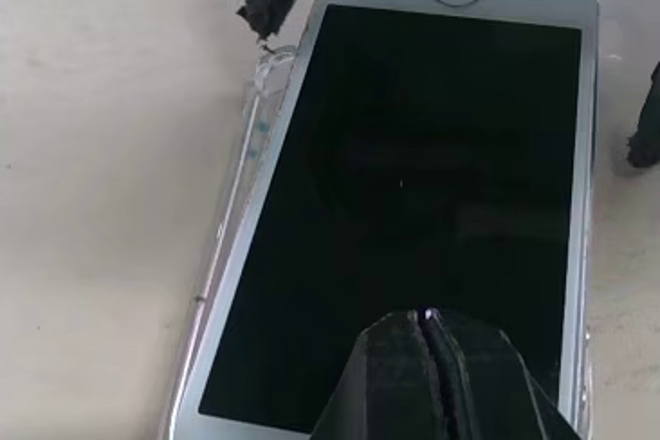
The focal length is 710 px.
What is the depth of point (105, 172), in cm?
12.9
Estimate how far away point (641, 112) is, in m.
0.130
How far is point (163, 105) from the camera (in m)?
0.139
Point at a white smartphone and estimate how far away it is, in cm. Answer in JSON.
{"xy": [478, 98], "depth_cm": 13.1}
